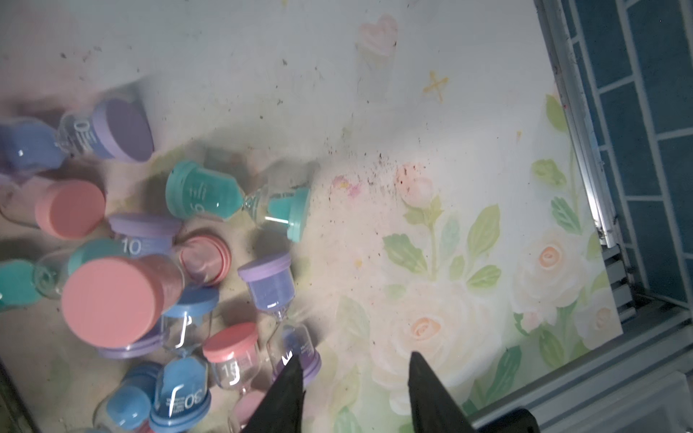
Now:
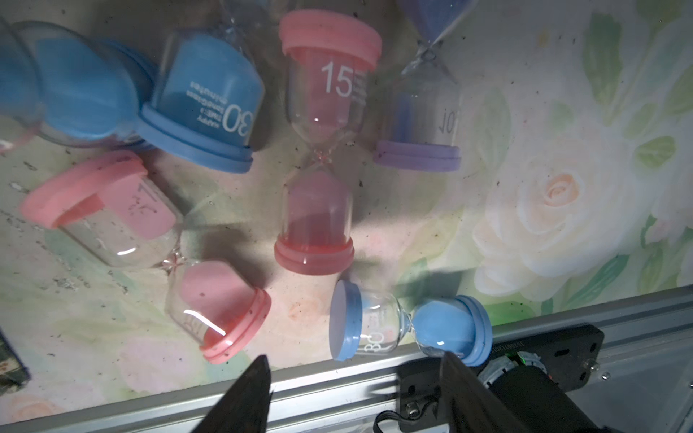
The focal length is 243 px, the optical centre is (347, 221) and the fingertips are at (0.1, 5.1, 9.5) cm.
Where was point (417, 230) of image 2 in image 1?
[331, 390]
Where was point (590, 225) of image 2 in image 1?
[465, 339]
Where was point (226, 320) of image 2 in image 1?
out of view
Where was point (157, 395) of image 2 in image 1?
out of view
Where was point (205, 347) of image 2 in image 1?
out of view
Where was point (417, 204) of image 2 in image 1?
[324, 375]
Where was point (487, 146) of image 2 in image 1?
[353, 326]
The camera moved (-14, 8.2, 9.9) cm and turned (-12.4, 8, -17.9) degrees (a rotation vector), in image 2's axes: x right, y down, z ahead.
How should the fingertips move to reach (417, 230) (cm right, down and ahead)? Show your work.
Same point in image 1: (331, 390)
Lens distortion: small
Corrected for the turn = (331, 390) rotated by (12.4, -8, 17.9) degrees = (261, 309)
Shift in x = 261 - 417 = -156 px
Pixels from centre = 261 - 347 = -86 px
Depth = (focal length · move right - pixels from centre · move ahead) / shift = (243 · (-14) - (-86) · 9.9) / (-156) = (-3402 - (-851.4)) / (-156) = -2550.6 / (-156) = 16.3 cm
Right of the camera = (x - centre x) · depth / focal length = (417 - 347) · 16.3 / 243 = 4.7 cm
Down from the camera = (y - centre y) · depth / focal length = (230 - 221) · 16.3 / 243 = 0.6 cm
Offset = (right, down, depth) - fingertips = (4.7, 0.6, 16.3) - (0.1, 5.1, 9.5) = (4.6, -4.5, 6.8) cm
Would the fingertips close on that exact spot? no
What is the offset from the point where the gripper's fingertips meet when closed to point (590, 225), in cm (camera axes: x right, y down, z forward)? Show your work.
Same point in image 1: (465, 339)
Lens distortion: small
Corrected for the turn = (465, 339) rotated by (12.4, -8, 17.9) degrees = (390, 298)
Shift in x = 390 - 590 = -200 px
Pixels from centre = 390 - 347 = 43 px
Depth = (focal length · move right - pixels from centre · move ahead) / shift = (243 · (-14) - 43 · 9.9) / (-200) = (-3402 - 425.7) / (-200) = -3827.7 / (-200) = 19.1 cm
Right of the camera = (x - centre x) · depth / focal length = (590 - 347) · 19.1 / 243 = 19.1 cm
Down from the camera = (y - centre y) · depth / focal length = (225 - 221) · 19.1 / 243 = 0.3 cm
Offset = (right, down, depth) - fingertips = (19.1, 0.3, 19.1) - (0.1, 5.1, 9.5) = (19.0, -4.8, 9.6) cm
Would the fingertips close on that exact spot? no
